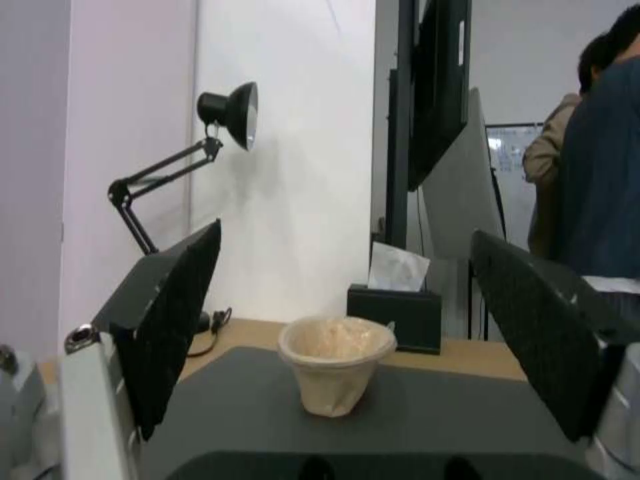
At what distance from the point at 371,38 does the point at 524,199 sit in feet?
7.72

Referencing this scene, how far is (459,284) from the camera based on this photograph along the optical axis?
286.7 cm

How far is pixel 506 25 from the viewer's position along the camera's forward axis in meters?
2.80

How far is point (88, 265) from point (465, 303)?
2.75 meters

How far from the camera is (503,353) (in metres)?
0.72

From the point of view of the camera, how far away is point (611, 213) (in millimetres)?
1081

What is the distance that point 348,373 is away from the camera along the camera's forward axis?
37.1 centimetres

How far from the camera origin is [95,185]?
3.266 ft

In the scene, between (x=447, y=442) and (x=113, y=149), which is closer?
(x=447, y=442)

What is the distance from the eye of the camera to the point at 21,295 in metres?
0.87

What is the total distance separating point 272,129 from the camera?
93.3 centimetres

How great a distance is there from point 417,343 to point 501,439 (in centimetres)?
30.6

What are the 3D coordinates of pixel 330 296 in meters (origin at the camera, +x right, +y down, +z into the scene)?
(0.031, 0.107, 0.890)

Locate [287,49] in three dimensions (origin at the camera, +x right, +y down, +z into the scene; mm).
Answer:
(-91, -416, 922)

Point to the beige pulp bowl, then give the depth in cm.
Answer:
[335,363], 35.8 cm

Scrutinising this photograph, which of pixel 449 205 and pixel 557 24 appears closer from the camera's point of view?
pixel 449 205

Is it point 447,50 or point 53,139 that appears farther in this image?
point 53,139

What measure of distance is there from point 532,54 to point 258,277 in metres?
2.97
